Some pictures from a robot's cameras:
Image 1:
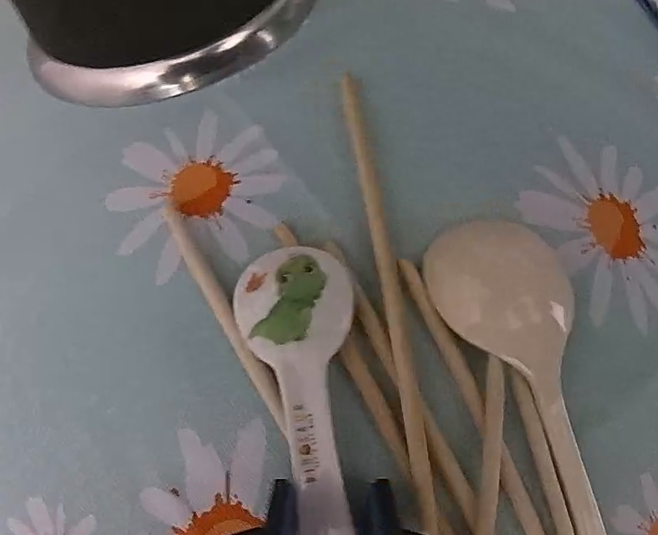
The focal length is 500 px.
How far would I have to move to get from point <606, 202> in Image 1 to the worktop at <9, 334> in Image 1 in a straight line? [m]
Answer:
approx. 0.198 m
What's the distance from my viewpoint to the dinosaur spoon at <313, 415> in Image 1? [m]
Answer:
approx. 0.117 m
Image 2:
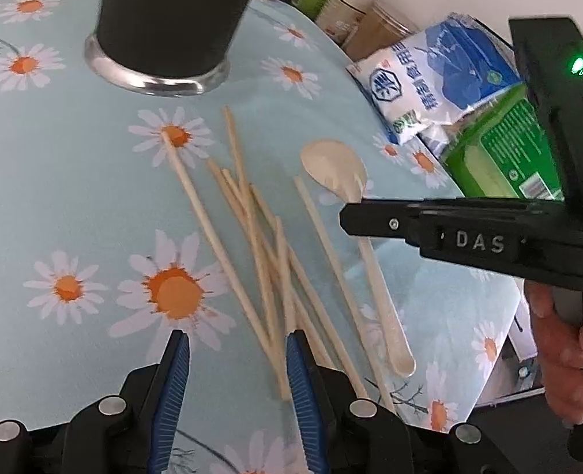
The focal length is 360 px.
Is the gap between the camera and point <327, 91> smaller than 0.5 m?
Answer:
yes
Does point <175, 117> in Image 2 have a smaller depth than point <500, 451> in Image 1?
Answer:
no
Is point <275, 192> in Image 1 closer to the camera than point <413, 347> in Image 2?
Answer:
yes
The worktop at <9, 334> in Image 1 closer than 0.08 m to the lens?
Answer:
no
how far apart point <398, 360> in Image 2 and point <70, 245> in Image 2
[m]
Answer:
approx. 0.202 m
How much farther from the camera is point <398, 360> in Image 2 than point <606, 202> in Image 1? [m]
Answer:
0.060 m
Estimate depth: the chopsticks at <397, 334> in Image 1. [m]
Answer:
approx. 0.133 m
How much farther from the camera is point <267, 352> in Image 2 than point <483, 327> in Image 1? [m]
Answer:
0.047 m
